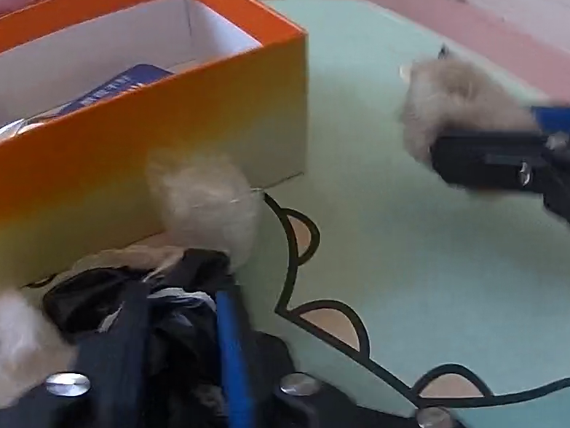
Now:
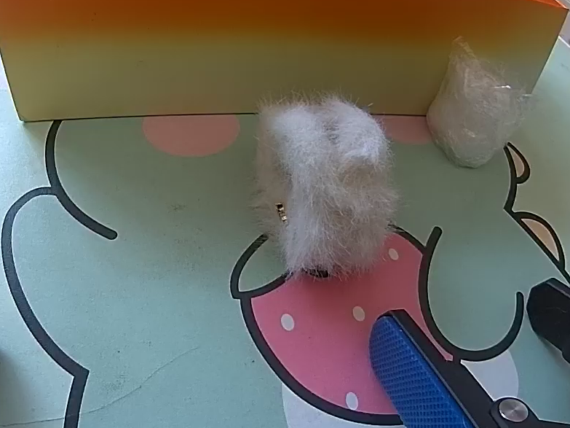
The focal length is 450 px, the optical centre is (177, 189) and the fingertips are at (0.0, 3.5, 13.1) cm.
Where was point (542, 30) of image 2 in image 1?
[281, 78]
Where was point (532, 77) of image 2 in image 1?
[294, 126]
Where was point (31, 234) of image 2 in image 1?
out of view
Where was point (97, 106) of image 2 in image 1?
out of view
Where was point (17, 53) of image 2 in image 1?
out of view
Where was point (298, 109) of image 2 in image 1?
out of view
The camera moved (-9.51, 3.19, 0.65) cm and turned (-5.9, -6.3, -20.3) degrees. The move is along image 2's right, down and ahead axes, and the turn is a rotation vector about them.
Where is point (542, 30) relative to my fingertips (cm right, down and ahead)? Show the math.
In image 1: (281, 78)
Lens distortion: too large to triangulate
Depth by eye ≈ 13.7 cm
Right of the camera ≈ 15.8 cm
Down from the camera ≈ -6.8 cm
From the fingertips = (right, down, depth) − fingertips = (15.8, -6.8, 13.7) − (0.0, 3.5, 13.1) = (15.8, -10.3, 0.6) cm
Between the fingers? no
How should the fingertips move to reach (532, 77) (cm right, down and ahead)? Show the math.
In image 1: (294, 126)
Lens distortion: too large to triangulate
Depth by eye ≈ 15.7 cm
Right of the camera ≈ 16.6 cm
Down from the camera ≈ -5.2 cm
From the fingertips = (right, down, depth) − fingertips = (16.6, -5.2, 15.7) − (0.0, 3.5, 13.1) = (16.6, -8.7, 2.6) cm
Between the fingers? no
